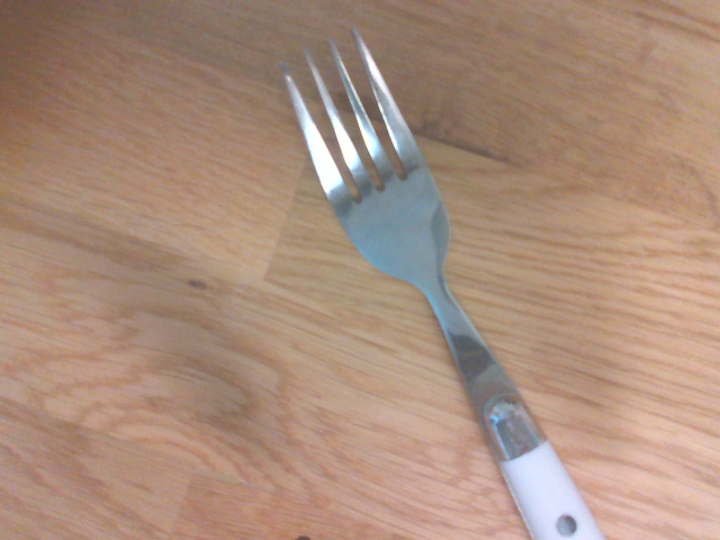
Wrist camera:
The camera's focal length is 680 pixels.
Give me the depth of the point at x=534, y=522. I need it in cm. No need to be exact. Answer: 16 centimeters
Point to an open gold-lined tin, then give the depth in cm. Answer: Not in view
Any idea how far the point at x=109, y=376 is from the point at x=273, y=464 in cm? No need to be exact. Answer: 5 centimeters
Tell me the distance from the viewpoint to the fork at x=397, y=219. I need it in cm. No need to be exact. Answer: 18 centimeters
